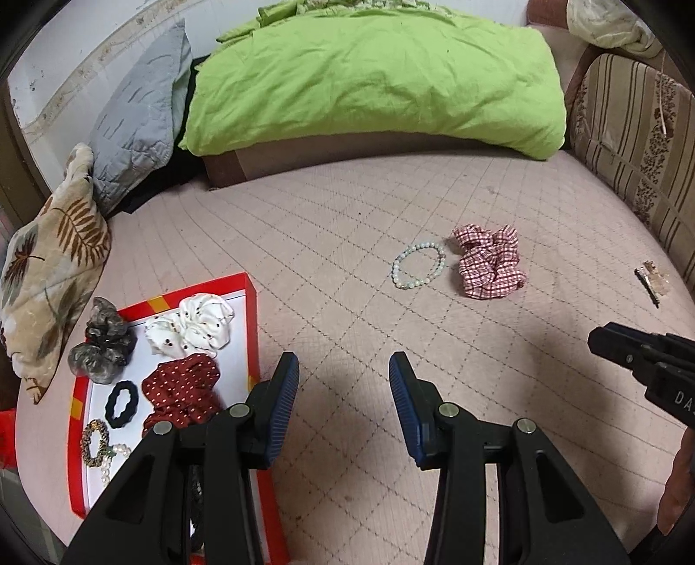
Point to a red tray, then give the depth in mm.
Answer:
[250,300], 247 mm

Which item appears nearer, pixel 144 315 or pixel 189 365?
pixel 189 365

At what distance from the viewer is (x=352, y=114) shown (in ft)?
1.120

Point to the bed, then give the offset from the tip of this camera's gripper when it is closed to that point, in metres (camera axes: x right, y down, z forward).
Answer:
(348, 209), offset (0.004, -0.142, 0.208)

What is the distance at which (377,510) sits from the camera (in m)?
0.137

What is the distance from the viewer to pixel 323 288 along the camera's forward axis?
267 millimetres

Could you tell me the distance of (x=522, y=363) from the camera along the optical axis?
0.185 m

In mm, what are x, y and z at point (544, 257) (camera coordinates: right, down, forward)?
(233, -38, 247)

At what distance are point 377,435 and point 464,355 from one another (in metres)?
0.097

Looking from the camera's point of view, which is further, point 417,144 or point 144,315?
point 417,144

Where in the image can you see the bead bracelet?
(419,265)

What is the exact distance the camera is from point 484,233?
24.7cm

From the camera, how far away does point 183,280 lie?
307 mm

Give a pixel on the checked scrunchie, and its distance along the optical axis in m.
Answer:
(489, 261), 0.231 m

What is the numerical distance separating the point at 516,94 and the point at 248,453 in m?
0.534

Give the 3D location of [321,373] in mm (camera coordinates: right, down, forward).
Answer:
(-20, 68, 212)

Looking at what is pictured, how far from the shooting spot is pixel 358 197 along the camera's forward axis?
13.92 inches

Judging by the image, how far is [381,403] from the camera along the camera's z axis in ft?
0.623

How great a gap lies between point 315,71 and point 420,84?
0.156 m

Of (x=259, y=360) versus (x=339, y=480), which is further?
(x=259, y=360)

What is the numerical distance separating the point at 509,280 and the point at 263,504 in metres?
0.270
